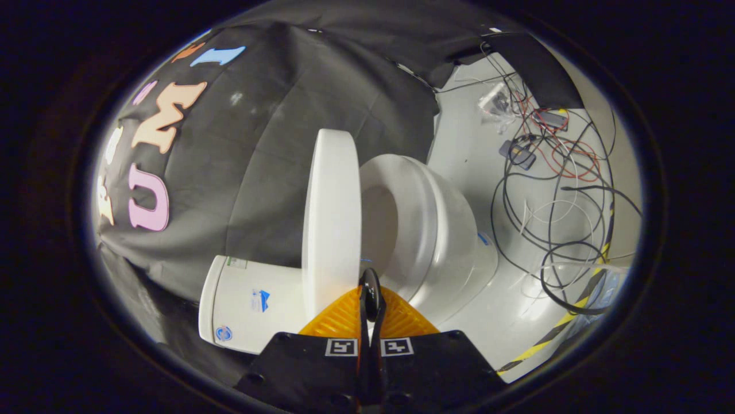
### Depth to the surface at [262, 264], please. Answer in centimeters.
That's 46.5 cm.

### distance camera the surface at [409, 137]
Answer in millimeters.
The surface at [409, 137] sits about 775 mm away.

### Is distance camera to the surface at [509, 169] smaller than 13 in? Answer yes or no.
no

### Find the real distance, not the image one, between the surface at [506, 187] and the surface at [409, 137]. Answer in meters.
It's about 0.501 m.

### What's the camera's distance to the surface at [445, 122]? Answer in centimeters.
About 76.3 cm from the camera.

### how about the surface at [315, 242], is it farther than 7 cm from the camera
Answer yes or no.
yes

